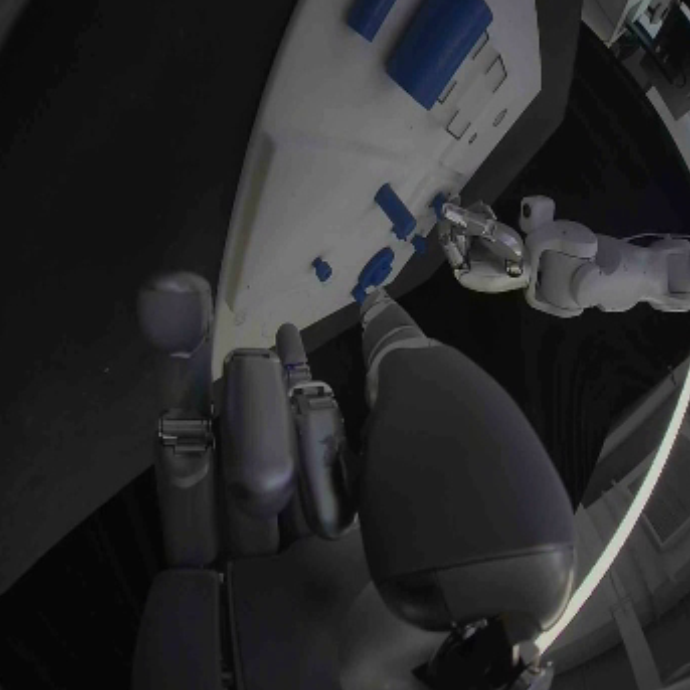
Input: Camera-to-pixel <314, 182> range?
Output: Looks like 15.2 cm.
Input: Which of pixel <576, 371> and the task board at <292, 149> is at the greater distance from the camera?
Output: Pixel <576, 371> is the more distant one.
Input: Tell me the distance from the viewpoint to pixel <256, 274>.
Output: Approximately 17.6 cm.
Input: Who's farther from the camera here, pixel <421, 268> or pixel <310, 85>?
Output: That would be pixel <421, 268>.
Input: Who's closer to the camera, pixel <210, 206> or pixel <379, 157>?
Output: Pixel <210, 206> is closer.
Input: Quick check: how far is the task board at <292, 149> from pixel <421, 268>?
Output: Around 59.3 cm.
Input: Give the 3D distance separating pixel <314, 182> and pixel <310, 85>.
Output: 4.7 cm
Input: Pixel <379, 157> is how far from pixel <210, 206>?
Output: Close to 11.6 cm.
